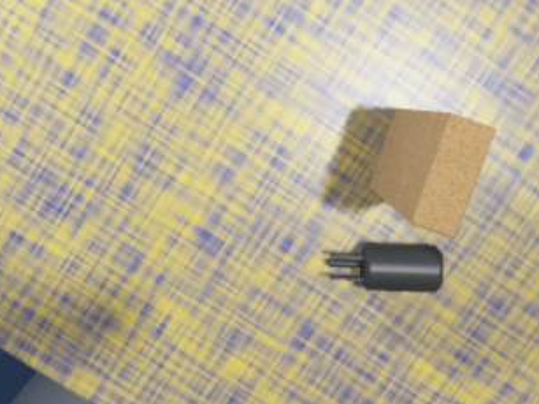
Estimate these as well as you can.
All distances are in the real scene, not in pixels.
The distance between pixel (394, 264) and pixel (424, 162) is 12 cm.
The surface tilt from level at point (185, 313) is 0 degrees.
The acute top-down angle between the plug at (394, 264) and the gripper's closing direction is 0 degrees.
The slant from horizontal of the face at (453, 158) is 0 degrees.
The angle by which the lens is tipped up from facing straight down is 7 degrees.
